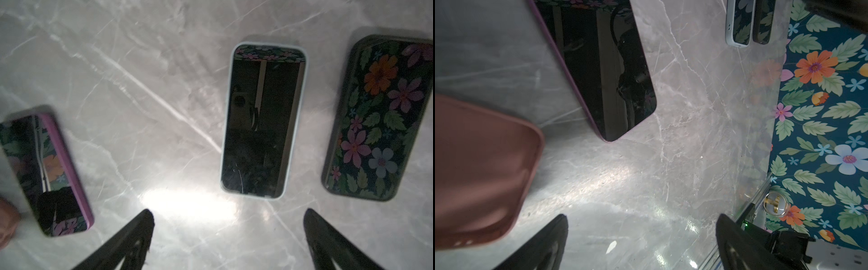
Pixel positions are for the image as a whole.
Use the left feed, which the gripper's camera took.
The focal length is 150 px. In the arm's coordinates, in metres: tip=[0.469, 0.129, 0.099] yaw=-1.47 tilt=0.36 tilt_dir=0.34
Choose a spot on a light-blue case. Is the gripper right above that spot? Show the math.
Light-blue case: pixel (262, 121)
Where the gripper would land: (230, 170)
Offset right in the image ≈ 0.032 m
Offset up in the image ≈ 0.052 m
Image right, in the arm's axes = (cos(yaw), sin(yaw)) = (cos(-1.47), sin(-1.47)) = (0.101, -0.995)
Image up, in the arm's axes = (-sin(yaw), cos(yaw)) = (0.995, 0.101)
Move = offset right × image right + offset up × image up = 0.032 × (0.101, -0.995) + 0.052 × (0.995, 0.101) = (0.055, -0.027) m
Goal = tip + move = (0.469, 0.129) + (0.055, -0.027) = (0.524, 0.102) m
Distance to move = √(0.055² + (-0.027)²) = 0.061 m
Lined up (within 0.02 m)? 0.061 ≥ 0.02, so no
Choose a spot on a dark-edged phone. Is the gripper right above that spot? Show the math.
Dark-edged phone: pixel (377, 119)
Where the gripper would land: (230, 170)
Offset right in the image ≈ 0.141 m
Offset up in the image ≈ 0.055 m
Image right, in the arm's axes = (cos(yaw), sin(yaw)) = (cos(-1.47), sin(-1.47)) = (0.101, -0.995)
Image up, in the arm's axes = (-sin(yaw), cos(yaw)) = (0.995, 0.101)
Move = offset right × image right + offset up × image up = 0.141 × (0.101, -0.995) + 0.055 × (0.995, 0.101) = (0.069, -0.135) m
Goal = tip + move = (0.469, 0.129) + (0.069, -0.135) = (0.538, -0.006) m
Distance to move = √(0.069² + (-0.135)²) = 0.152 m
Lined up (within 0.02 m)? 0.152 ≥ 0.02, so no
